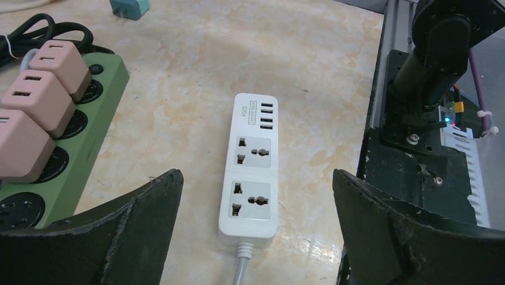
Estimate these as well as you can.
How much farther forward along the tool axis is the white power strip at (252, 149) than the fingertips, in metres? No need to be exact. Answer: 0.07
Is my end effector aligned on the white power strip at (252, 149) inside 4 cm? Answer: Nope
